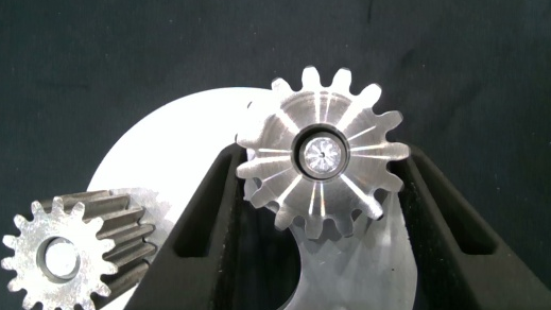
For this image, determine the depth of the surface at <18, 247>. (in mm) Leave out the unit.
115
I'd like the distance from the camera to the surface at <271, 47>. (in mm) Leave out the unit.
141
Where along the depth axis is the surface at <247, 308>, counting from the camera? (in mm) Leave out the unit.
139
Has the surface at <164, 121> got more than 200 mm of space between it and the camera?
No.
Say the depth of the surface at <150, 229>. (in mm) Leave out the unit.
132
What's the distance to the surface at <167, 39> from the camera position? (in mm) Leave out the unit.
147
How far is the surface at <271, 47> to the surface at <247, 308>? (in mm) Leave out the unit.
107
